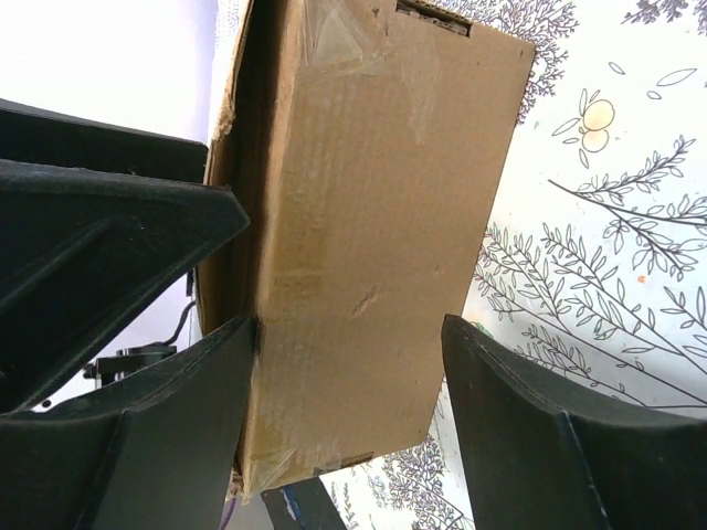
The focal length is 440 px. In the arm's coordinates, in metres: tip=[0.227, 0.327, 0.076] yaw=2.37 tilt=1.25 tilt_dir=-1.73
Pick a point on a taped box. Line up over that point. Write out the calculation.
Taped box: pixel (367, 122)
Going straight down, the gripper lands at: (349, 325)
Error right in the picture ≈ 0.020 m
Error up in the picture ≈ 0.063 m
Picture right, in the arm's axes = (cos(yaw), sin(yaw)) = (cos(2.37), sin(2.37)) = (-0.717, 0.697)
Picture up, in the arm's axes = (-sin(yaw), cos(yaw)) = (-0.697, -0.717)
Move = error right × picture right + error up × picture up = 0.020 × (-0.717, 0.697) + 0.063 × (-0.697, -0.717) = (-0.058, -0.031) m
Target = tip + move = (0.227, 0.327) + (-0.058, -0.031) = (0.169, 0.296) m
Length of the move = √((-0.058)² + (-0.031)²) = 0.066 m
Lined up already (within 0.02 m)? 0.066 ≥ 0.02, so no
